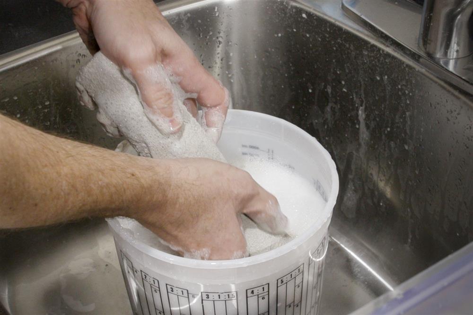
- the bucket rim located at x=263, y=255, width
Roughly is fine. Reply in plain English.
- Probably around 18 cm.
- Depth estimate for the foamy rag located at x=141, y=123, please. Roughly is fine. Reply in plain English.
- That's 87 cm.
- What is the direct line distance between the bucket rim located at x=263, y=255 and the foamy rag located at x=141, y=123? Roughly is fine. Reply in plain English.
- Around 19 cm.
